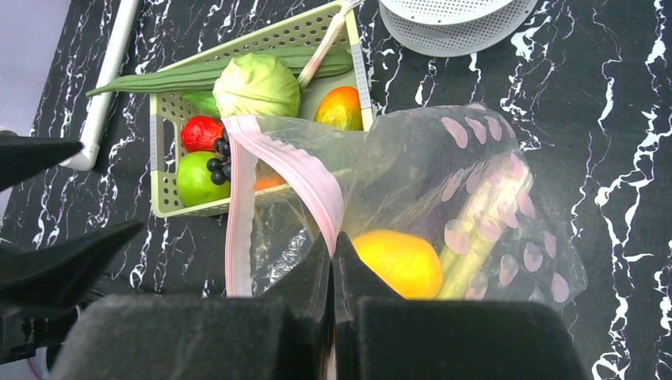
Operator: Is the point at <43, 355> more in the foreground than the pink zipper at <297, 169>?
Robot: no
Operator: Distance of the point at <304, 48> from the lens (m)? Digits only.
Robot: 0.434
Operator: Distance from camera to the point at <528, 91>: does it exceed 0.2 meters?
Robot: yes
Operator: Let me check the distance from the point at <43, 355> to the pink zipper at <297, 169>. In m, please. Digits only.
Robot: 0.703
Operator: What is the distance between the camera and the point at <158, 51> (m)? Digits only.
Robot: 0.599
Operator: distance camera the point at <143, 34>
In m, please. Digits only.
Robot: 0.620
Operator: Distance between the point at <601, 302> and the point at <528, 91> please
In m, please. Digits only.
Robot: 0.234
